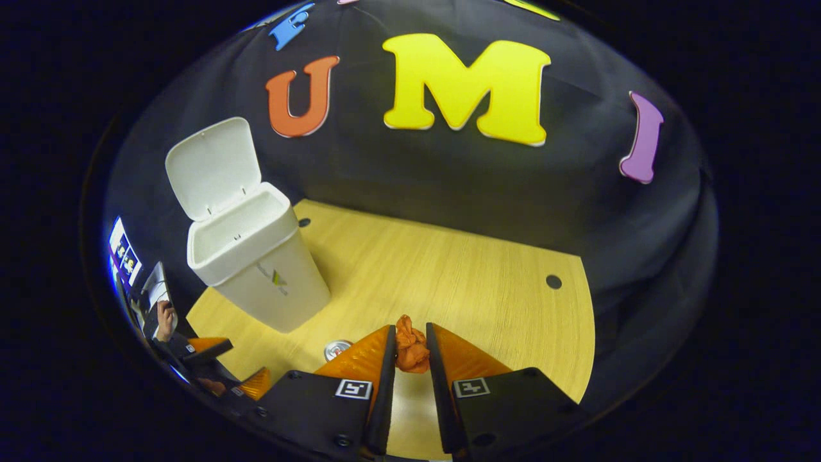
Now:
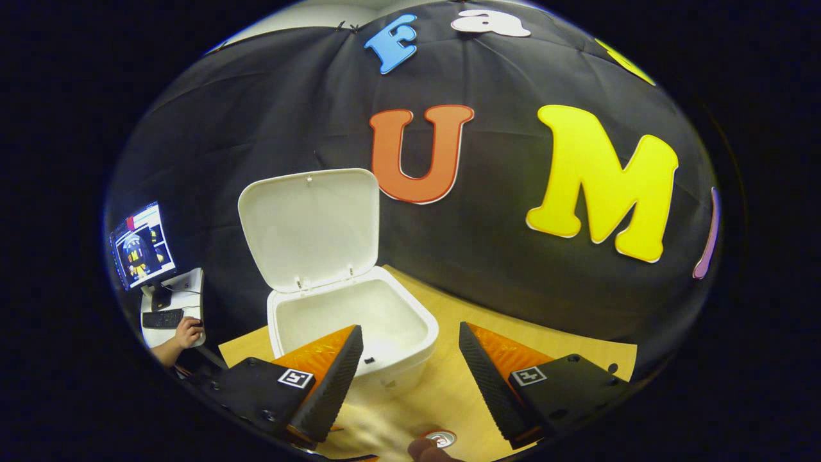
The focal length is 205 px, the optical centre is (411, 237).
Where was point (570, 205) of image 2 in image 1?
[419, 102]
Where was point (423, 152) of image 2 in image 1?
[304, 96]
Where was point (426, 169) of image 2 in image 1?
[307, 107]
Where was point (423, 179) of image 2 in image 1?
[305, 116]
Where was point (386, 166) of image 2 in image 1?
[279, 114]
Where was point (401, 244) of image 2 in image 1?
[304, 174]
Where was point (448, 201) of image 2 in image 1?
[328, 126]
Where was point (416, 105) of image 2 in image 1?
[299, 65]
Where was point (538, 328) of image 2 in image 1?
[446, 231]
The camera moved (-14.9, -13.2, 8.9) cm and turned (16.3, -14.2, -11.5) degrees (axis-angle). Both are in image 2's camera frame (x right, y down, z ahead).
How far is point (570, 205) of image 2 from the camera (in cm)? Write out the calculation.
Same point in image 1: (419, 102)
Lens distortion: too large to triangulate
Depth by eye ≈ 32.2 cm
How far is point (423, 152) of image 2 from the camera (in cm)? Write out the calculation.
Same point in image 1: (304, 96)
Lens distortion: too large to triangulate
Depth by eye ≈ 51.3 cm
